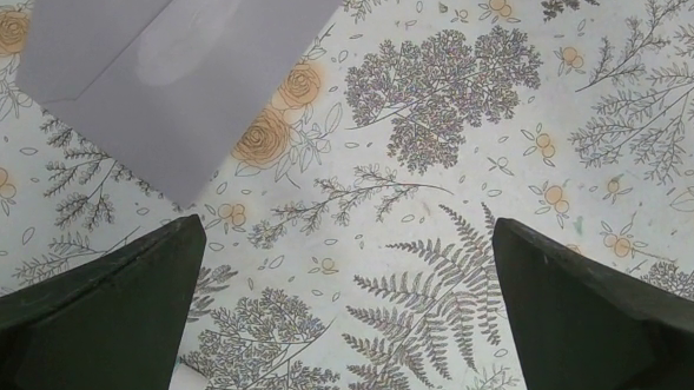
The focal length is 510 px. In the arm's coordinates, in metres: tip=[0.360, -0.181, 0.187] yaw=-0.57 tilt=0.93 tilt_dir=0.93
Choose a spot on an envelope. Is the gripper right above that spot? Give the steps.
Envelope: at (192, 19)
Going straight down, the gripper lands at: (318, 209)
Gap right in the picture ≈ -0.079 m
Gap up in the picture ≈ 0.117 m
Picture right, in the arm's axes = (cos(yaw), sin(yaw)) = (cos(-0.57), sin(-0.57)) = (0.842, -0.540)
Picture up, in the arm's axes = (-sin(yaw), cos(yaw)) = (0.540, 0.842)
Move = gap right × picture right + gap up × picture up = -0.079 × (0.842, -0.540) + 0.117 × (0.540, 0.842) = (-0.003, 0.141) m
Target = tip + move = (0.360, -0.181) + (-0.003, 0.141) = (0.357, -0.040) m
Length of the move = √((-0.003)² + 0.141²) = 0.141 m
Lined up (within 0.02 m)? 0.141 ≥ 0.02, so no
